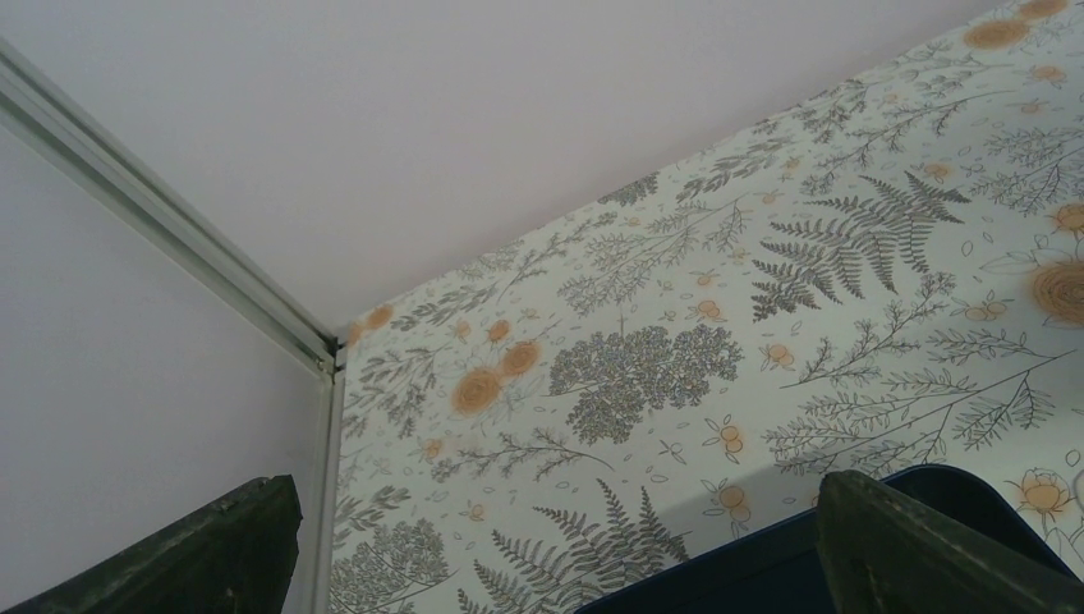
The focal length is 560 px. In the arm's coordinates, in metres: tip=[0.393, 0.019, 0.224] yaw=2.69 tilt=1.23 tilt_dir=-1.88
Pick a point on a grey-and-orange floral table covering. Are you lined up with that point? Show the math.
Grey-and-orange floral table covering: at (791, 316)
Where the gripper would land if lowered vertically: below the picture
Offset right in the picture ≈ 0.076 m
Offset up in the picture ≈ 0.196 m
Picture right, in the arm's axes = (cos(yaw), sin(yaw)) = (cos(2.69), sin(2.69)) = (-0.900, 0.436)
Picture up, in the arm's axes = (-sin(yaw), cos(yaw)) = (-0.436, -0.900)
Move = offset right * picture right + offset up * picture up = 0.076 * (-0.900, 0.436) + 0.196 * (-0.436, -0.900) = (-0.154, -0.143) m
Goal = tip + move = (0.393, 0.019) + (-0.154, -0.143) = (0.239, -0.124) m
Distance to move = sqrt((-0.154)^2 + (-0.143)^2) = 0.210 m
Lined up (within 0.02 m)? 0.210 >= 0.02, so no
